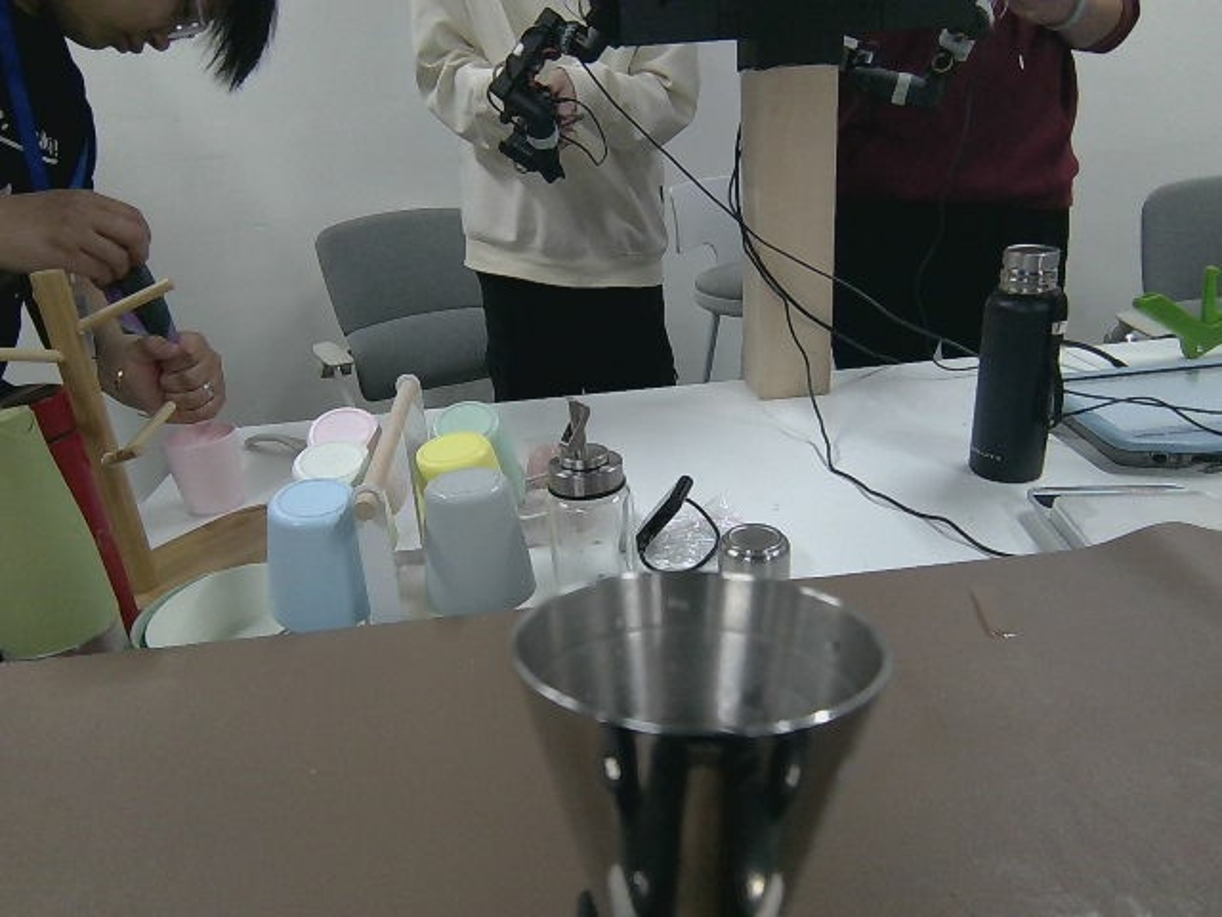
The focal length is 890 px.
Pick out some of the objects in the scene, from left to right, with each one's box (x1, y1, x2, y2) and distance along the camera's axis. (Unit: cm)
- green cup: [0, 407, 122, 659], 55.6 cm
- white bowl: [143, 564, 283, 648], 68.7 cm
- blue plastic cup: [267, 480, 369, 632], 55.9 cm
- gray office chair: [315, 208, 487, 401], 210.6 cm
- yellow cup: [416, 432, 500, 487], 62.7 cm
- gray plastic cup: [424, 468, 537, 615], 56.7 cm
- small metal jar: [718, 523, 790, 579], 69.2 cm
- black thermos bottle: [970, 245, 1067, 483], 85.2 cm
- gray office chair: [1140, 176, 1222, 300], 183.1 cm

